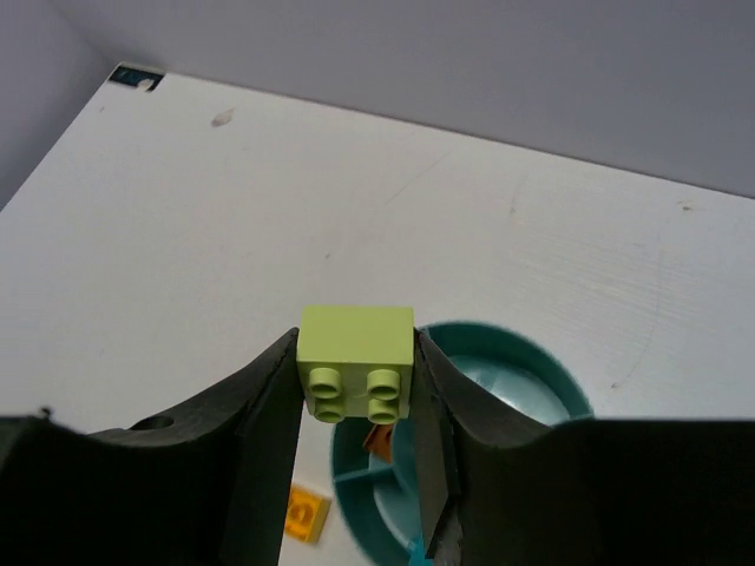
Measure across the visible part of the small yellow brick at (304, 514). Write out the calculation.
Actual span: about 3.3 cm
Opposite edges: (296, 537), (312, 492)
Apparent span = sqrt((312 - 296)^2 + (537 - 492)^2) = 48 px
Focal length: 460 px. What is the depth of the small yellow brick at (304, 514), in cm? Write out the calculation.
Depth = focal length * actual span / apparent span = 460 * 3.3 / 48 = 31.6 cm
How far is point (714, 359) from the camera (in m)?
0.316
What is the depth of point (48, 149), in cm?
69.8
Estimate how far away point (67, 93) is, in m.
0.695
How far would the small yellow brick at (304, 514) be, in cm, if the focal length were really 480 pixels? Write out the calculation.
Depth = focal length * actual span / apparent span = 480 * 3.3 / 48 = 33.0 cm
